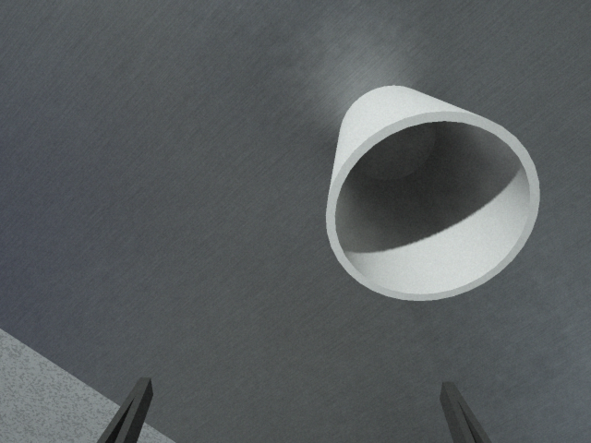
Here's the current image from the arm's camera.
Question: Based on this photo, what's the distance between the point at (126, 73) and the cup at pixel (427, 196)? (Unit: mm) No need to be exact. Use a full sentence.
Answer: The point at (126, 73) and the cup at pixel (427, 196) are 148 millimeters apart.

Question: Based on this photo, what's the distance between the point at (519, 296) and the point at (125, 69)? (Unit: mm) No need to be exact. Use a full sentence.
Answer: The point at (519, 296) and the point at (125, 69) are 241 millimeters apart.

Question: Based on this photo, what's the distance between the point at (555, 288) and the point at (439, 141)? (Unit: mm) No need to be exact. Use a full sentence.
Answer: The point at (555, 288) and the point at (439, 141) are 120 millimeters apart.

